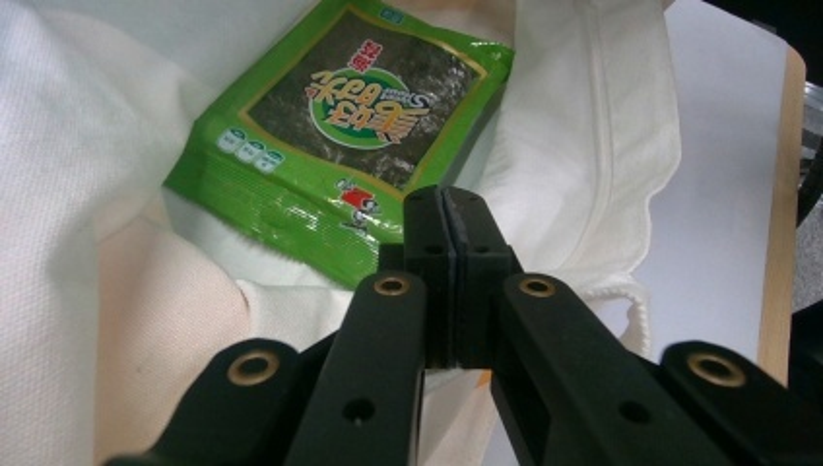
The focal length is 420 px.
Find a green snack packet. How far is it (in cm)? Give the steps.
Pixel: (340, 129)
Opposite edges: (248, 72), (448, 179)
Span in the image = √((448 - 248)² + (179 - 72)²) = 227 px
Real span ≈ 10.6 cm
Distance = focal length × real span / span in the image = 420 × 10.6 / 227 = 19.6 cm
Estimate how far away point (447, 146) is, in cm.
19.4
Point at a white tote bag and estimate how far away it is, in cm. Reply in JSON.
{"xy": [138, 286], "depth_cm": 12.5}
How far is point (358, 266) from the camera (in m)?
0.172
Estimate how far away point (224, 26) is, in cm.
18.3
